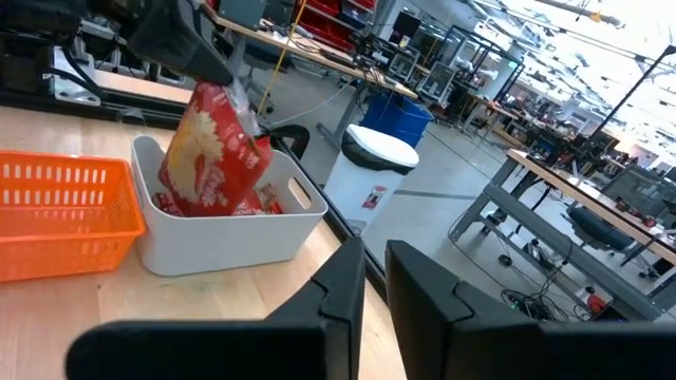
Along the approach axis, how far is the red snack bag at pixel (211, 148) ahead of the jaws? approx. 20.8 cm
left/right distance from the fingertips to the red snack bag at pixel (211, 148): 12.8 cm to the left
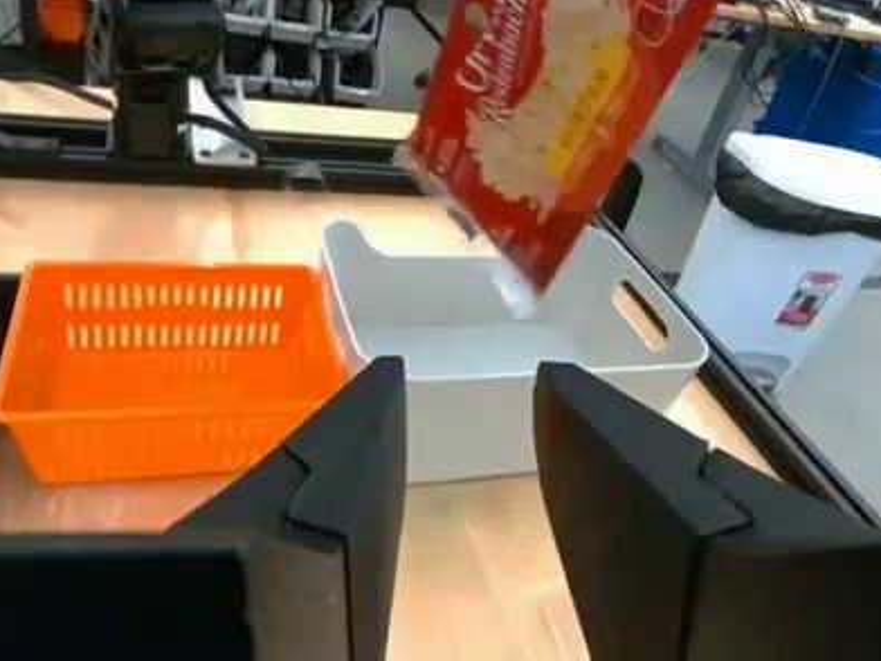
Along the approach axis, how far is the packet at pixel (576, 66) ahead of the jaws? approx. 16.4 cm
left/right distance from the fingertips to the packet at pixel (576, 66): 5.1 cm to the right
